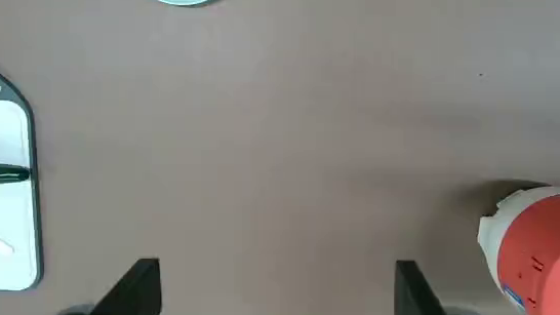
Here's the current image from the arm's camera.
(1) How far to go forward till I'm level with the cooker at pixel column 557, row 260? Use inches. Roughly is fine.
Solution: 10 in.
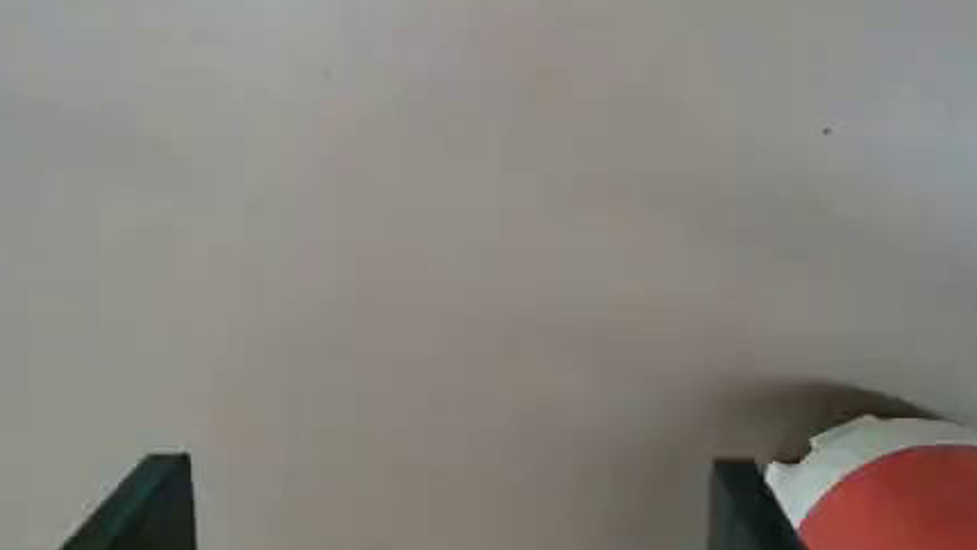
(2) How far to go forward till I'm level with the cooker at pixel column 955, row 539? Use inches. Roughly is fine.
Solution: 9 in.
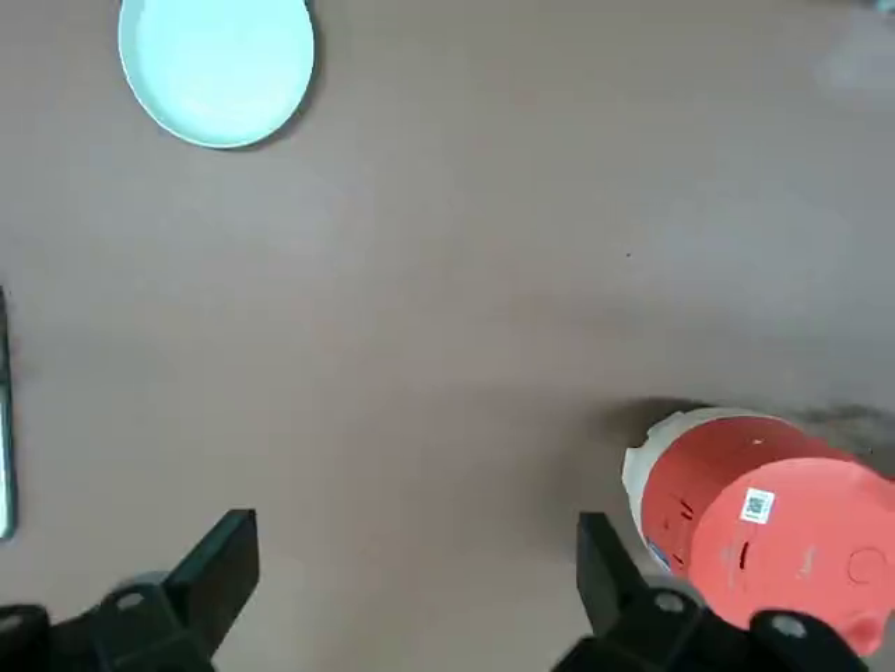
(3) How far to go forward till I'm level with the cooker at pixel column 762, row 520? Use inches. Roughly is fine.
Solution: 10 in.
